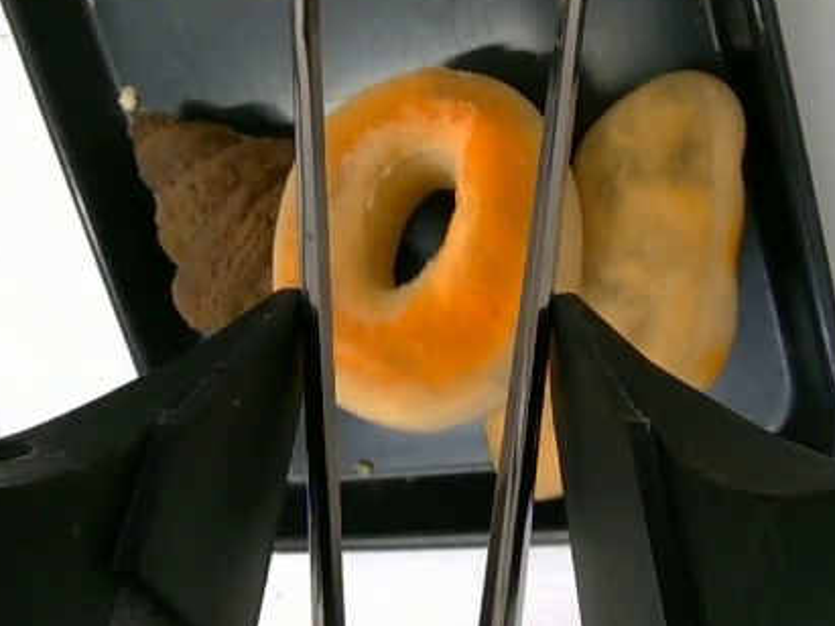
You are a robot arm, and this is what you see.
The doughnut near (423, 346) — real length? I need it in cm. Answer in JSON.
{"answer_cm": 9.5}
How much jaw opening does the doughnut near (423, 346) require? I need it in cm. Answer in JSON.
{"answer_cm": 5.2}
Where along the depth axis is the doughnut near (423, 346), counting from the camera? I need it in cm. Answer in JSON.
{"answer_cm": 19.6}
